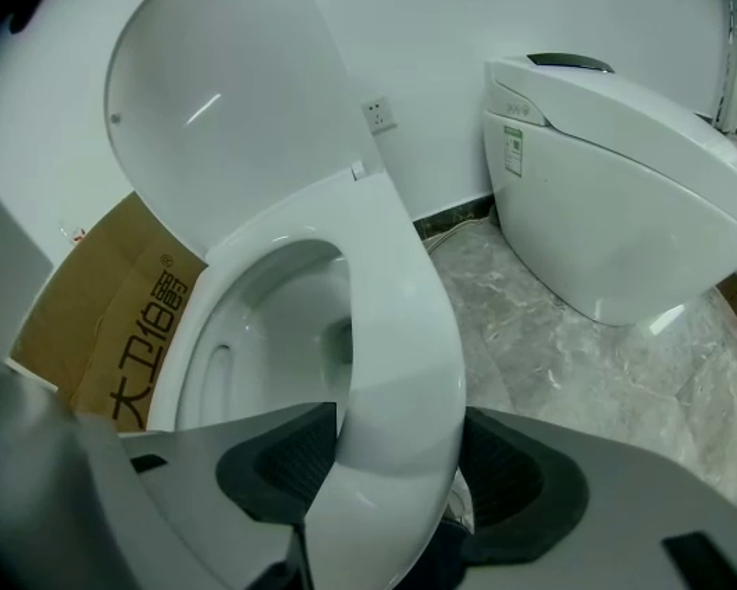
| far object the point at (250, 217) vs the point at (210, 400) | the point at (250, 217) |
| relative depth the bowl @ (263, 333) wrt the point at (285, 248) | 8.3 cm |
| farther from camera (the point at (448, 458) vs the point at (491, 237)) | the point at (491, 237) |
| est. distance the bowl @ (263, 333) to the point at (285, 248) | 16.9 cm |
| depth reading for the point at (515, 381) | 38.8 cm |
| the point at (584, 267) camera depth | 30.1 cm |
